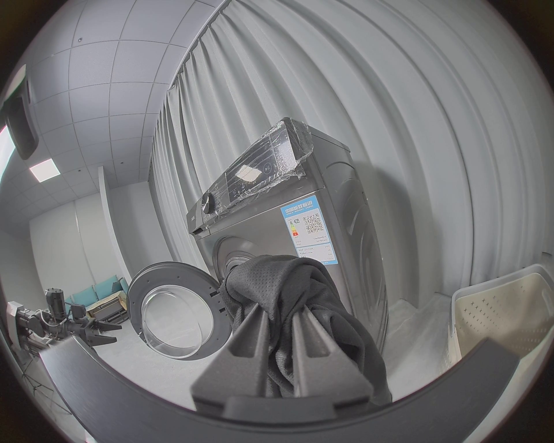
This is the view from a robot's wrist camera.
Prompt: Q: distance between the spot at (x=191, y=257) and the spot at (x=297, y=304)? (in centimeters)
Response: Estimated: 194.5 centimeters.

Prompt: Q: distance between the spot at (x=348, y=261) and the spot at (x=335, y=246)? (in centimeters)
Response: Estimated: 3.9 centimeters.

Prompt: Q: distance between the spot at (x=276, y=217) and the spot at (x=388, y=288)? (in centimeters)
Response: Estimated: 74.9 centimeters.

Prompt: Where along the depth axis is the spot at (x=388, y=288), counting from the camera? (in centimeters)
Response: About 61.0 centimeters from the camera.

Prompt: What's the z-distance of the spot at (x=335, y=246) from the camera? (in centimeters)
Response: It's roughly 21.1 centimeters from the lens.

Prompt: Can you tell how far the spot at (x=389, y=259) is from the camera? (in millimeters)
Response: About 606 millimeters.

